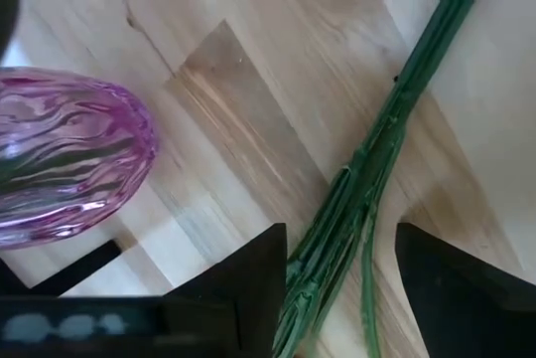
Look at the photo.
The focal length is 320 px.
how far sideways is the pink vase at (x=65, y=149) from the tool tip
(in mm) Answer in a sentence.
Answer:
Measured sideways from the fingers, the position of the pink vase at (x=65, y=149) is 85 mm to the left.
